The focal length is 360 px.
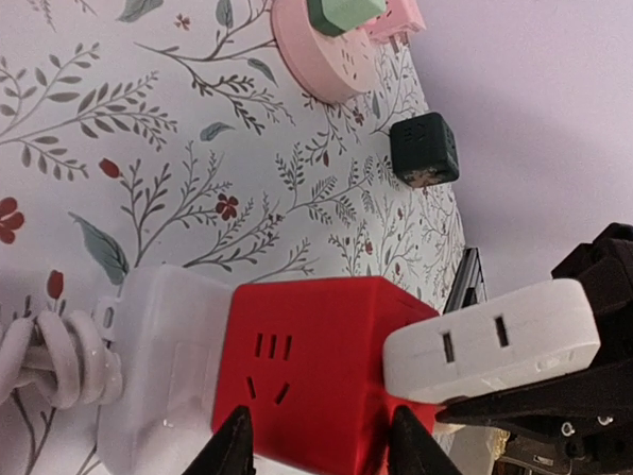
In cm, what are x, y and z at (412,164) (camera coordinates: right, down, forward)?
(9.3, -7.1, 33.7)

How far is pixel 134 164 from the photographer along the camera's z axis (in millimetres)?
134

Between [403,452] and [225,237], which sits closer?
[403,452]

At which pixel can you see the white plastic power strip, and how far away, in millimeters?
[160, 379], 101 millimeters

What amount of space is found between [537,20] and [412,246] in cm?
42.2

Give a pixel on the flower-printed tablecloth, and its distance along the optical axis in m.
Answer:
(144, 146), 0.138 m

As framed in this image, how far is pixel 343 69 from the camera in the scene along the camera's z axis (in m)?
0.231

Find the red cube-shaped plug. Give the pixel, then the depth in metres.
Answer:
[303,374], 0.097 metres

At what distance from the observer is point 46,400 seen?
0.295 feet

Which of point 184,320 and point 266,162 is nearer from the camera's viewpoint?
point 184,320

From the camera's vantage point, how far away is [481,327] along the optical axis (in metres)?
0.075

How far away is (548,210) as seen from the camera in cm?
55.0

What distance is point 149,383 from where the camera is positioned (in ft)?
0.322

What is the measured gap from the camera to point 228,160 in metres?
0.177

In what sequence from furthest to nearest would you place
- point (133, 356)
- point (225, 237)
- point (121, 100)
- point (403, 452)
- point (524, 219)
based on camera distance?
point (524, 219), point (225, 237), point (121, 100), point (133, 356), point (403, 452)

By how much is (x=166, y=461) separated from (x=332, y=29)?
0.243 m

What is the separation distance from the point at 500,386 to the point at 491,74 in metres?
0.562

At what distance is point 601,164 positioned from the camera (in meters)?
0.464

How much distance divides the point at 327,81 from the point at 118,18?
14.2 cm

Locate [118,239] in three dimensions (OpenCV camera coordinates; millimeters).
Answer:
(-76, 1, 125)
